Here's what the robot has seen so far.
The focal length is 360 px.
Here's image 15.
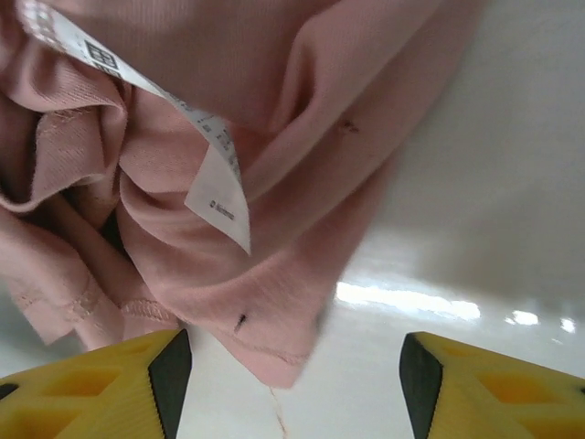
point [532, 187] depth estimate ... 9.2 cm
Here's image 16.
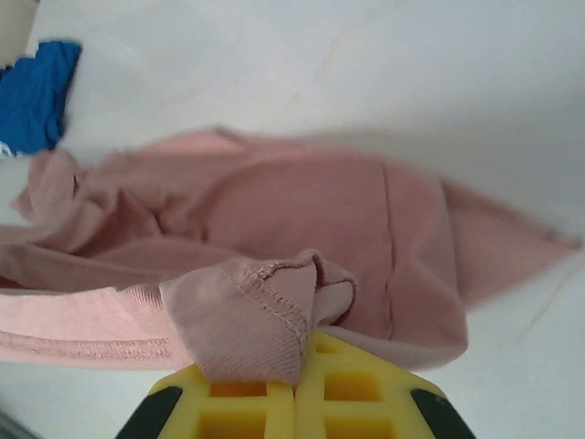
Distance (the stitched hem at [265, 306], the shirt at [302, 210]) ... 21.9 cm
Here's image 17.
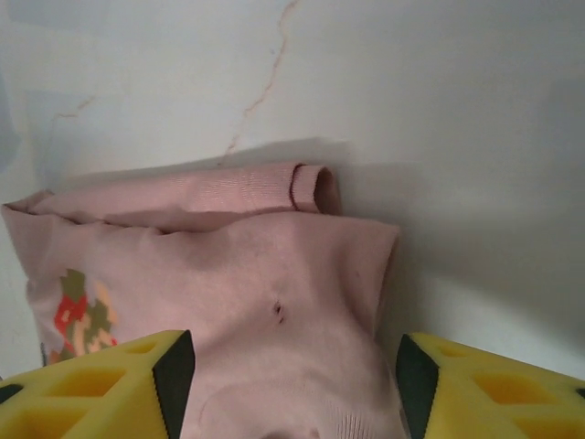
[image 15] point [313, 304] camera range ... 12.1 cm
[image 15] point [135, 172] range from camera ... 10.4 cm
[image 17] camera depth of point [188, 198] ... 16.7 cm
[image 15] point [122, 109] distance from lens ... 9.8 cm
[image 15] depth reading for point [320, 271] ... 11.6 cm
